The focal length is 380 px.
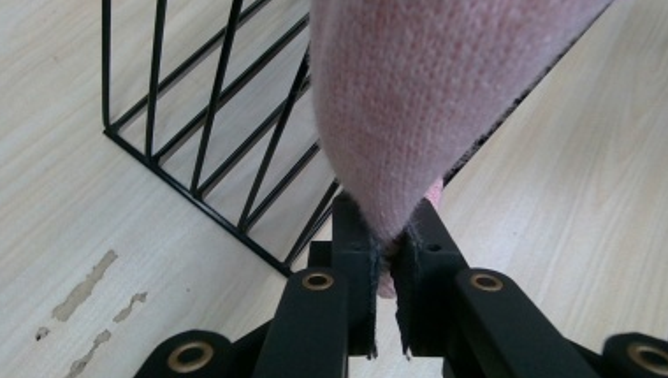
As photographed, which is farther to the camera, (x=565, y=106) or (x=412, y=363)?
(x=565, y=106)

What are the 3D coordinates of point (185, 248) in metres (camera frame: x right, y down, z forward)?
(-0.079, 0.032, 0.205)

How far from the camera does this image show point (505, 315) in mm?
61

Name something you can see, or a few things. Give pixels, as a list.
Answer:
- knit [394, 118]

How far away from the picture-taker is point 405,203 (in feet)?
0.260

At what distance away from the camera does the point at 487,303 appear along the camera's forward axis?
0.212 feet

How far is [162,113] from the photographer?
0.233 metres

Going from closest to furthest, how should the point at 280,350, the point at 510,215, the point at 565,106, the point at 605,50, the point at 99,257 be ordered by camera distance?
the point at 280,350
the point at 99,257
the point at 510,215
the point at 565,106
the point at 605,50

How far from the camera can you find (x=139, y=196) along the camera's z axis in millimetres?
212

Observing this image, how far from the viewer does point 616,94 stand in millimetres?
283

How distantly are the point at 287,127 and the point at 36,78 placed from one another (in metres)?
0.150

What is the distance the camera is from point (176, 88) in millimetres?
240

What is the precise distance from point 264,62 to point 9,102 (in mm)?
147

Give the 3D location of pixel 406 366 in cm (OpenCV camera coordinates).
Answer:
(3.9, 9.5, 20.0)

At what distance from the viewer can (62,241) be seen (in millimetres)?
199

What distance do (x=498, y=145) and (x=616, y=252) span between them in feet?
0.334

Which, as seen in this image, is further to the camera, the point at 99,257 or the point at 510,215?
the point at 510,215

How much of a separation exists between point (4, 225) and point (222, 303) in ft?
0.391
